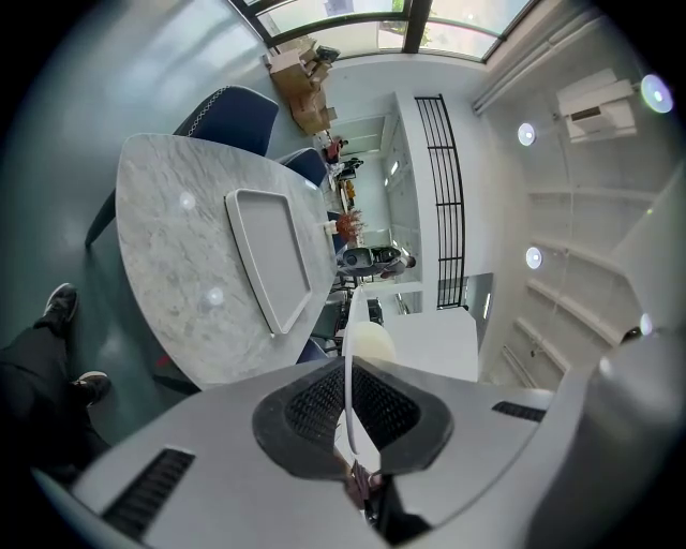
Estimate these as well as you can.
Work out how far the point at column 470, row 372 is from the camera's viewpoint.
238.1 centimetres
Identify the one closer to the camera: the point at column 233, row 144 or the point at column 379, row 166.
the point at column 233, row 144
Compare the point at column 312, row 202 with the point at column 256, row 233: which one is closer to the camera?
the point at column 256, row 233
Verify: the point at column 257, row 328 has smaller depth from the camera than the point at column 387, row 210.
yes
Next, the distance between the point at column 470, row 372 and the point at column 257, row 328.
370.2 centimetres
